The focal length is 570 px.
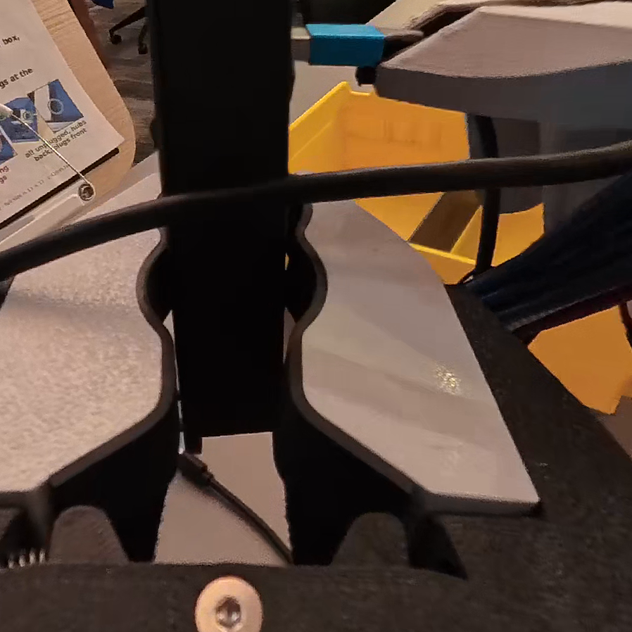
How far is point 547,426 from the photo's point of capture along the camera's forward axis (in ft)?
0.260

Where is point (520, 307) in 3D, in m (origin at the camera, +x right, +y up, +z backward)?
(0.038, 0.003, -0.117)

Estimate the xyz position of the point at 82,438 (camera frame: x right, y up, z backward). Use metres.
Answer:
(-0.029, -0.014, -0.068)

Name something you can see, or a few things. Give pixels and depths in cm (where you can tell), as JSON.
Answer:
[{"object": "plug", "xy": [343, 44], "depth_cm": 10.5}, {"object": "yellow bin", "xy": [438, 200]}]

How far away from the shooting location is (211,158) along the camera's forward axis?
0.280ft

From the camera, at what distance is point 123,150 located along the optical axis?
399mm

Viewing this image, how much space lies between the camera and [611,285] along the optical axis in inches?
4.25

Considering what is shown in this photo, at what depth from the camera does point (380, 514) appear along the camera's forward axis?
6.7cm

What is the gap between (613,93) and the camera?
0.316 feet

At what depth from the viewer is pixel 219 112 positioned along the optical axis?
0.081 m

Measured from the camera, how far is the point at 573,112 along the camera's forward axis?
0.328 ft
